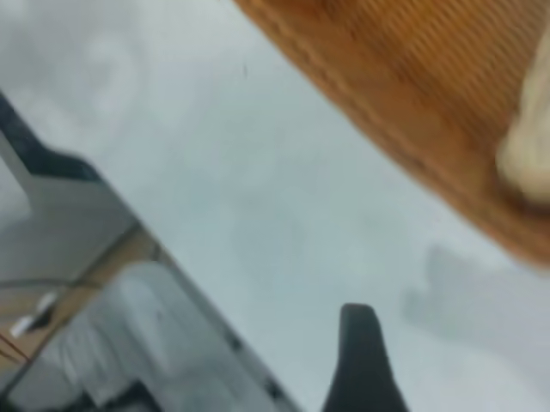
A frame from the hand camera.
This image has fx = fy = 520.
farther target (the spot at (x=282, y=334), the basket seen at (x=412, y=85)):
spot at (x=282, y=334)
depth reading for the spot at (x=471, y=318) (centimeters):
35.2
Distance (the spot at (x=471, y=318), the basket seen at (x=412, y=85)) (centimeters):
16.1
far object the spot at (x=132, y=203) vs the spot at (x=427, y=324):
spot at (x=132, y=203)
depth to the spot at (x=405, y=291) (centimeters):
36.7
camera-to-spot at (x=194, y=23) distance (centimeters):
43.0
